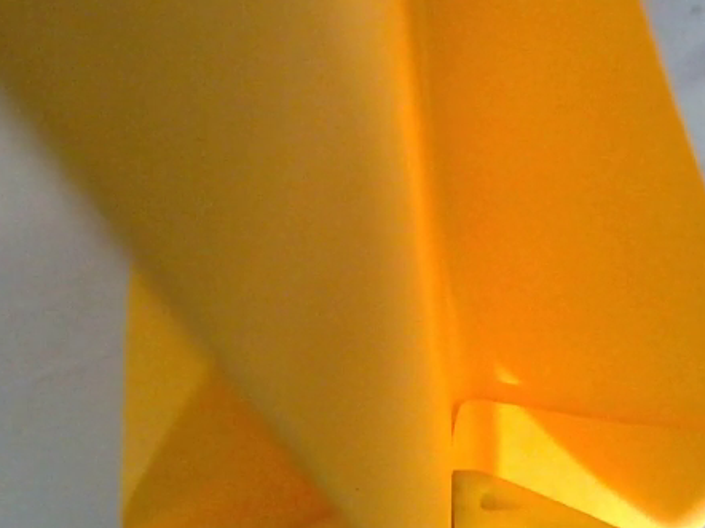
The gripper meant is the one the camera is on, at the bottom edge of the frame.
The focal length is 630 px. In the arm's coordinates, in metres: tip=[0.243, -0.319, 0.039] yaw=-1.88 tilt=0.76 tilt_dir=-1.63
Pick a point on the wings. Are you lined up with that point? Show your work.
Wings: at (570, 176)
Where the gripper would land if it went straight down: (368, 446)
Offset right in the image ~ 0.019 m
Offset up in the image ~ 0.047 m
Image right, in the arm's axes = (cos(yaw), sin(yaw)) = (cos(-1.88), sin(-1.88)) = (-0.304, -0.953)
Image up, in the arm's axes = (-sin(yaw), cos(yaw)) = (0.953, -0.304)
Move = offset right * image right + offset up * image up = 0.019 * (-0.304, -0.953) + 0.047 * (0.953, -0.304) = (0.039, -0.032) m
New position = tip + move = (0.243, -0.319) + (0.039, -0.032) = (0.282, -0.351) m
Distance to move = sqrt(0.039**2 + (-0.032)**2) = 0.050 m
Lined up (within 0.02 m)? 0.050 >= 0.02, so no
